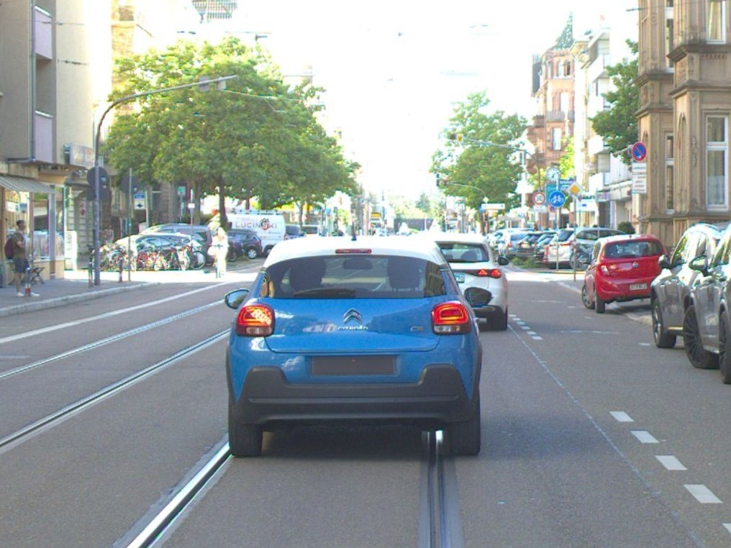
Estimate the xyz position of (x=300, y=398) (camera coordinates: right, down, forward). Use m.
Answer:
(-0.41, 0.78, 15.62)

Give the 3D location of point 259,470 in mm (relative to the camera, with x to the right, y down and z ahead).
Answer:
(-678, 1248, 15797)

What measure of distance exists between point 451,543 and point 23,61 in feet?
174

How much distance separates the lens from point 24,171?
2522 inches

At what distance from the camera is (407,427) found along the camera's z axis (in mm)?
16332

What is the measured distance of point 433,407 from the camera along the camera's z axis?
15.6 metres

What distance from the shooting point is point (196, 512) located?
1354 centimetres

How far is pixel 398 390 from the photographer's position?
616 inches

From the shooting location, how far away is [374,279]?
15.9m

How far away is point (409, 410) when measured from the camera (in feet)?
51.2

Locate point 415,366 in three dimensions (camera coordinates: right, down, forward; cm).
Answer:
(32, 58, 1559)

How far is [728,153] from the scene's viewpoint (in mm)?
53766

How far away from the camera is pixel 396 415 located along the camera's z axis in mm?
15609
